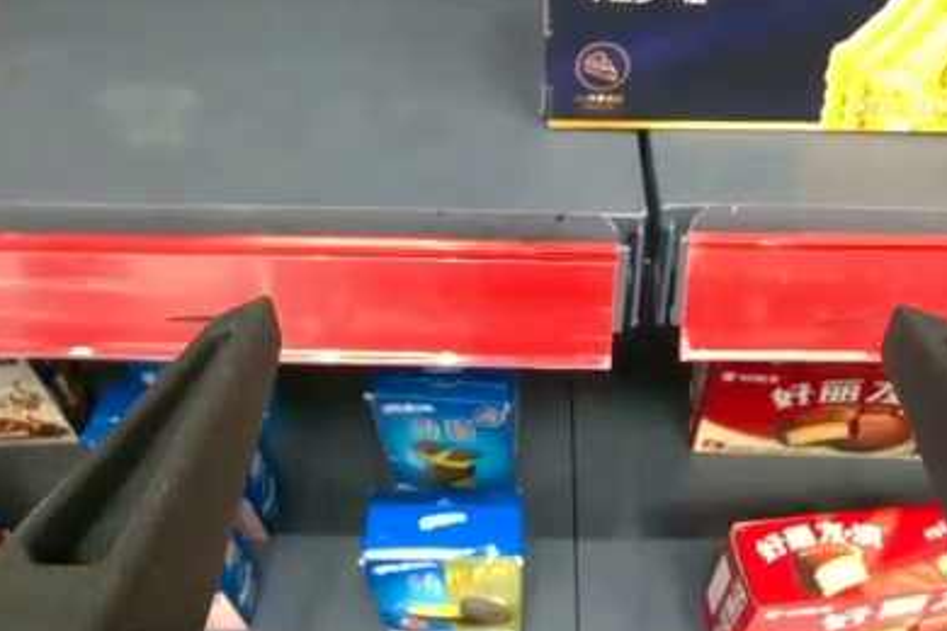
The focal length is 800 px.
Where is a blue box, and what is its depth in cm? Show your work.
Position in the image: (445, 535)
Edge pixels: (363, 563), (523, 563)
Size in the image = 523 - 363 = 160 px
Actual size ≈ 9.8 cm
Distance = focal length * actual size / size in the image = 800 * 9.8 / 160 = 49.0 cm
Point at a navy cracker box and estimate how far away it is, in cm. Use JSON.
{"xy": [802, 23], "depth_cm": 23.2}
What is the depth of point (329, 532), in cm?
63.1
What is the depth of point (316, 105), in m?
0.272
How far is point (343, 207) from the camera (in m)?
0.235
